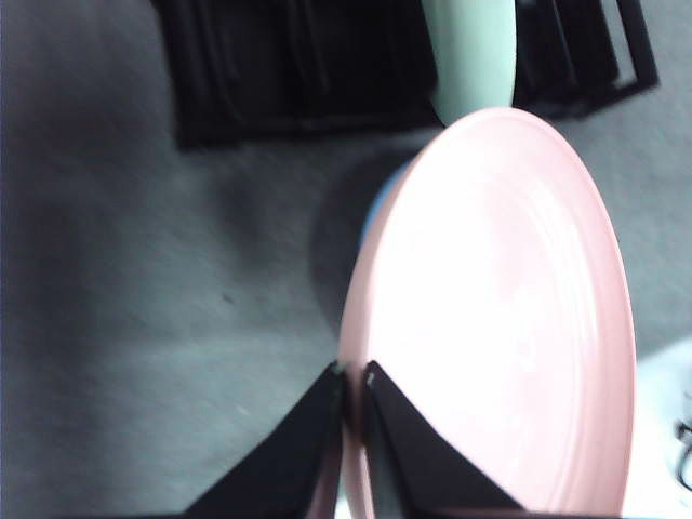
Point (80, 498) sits 26.9 centimeters from the camera.
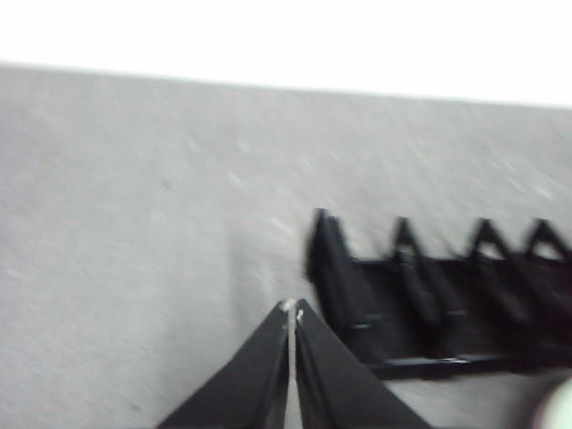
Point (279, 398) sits 9.8 centimeters from the camera.
